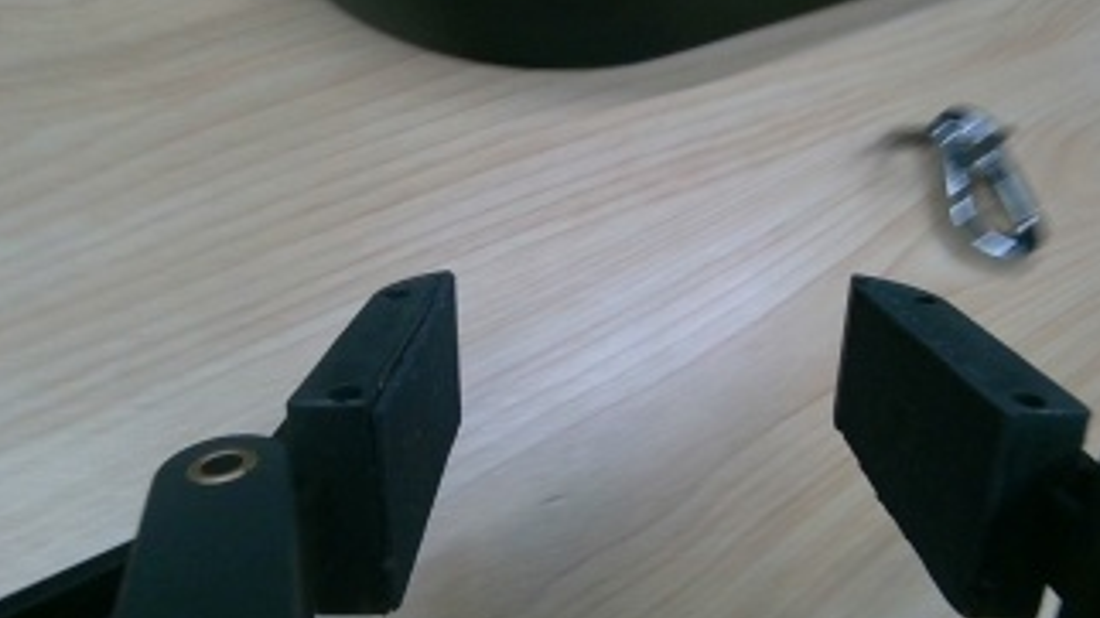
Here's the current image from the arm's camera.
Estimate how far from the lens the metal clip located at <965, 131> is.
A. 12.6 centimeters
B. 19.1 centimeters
B. 19.1 centimeters
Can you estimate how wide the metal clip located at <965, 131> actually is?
1.9 centimeters
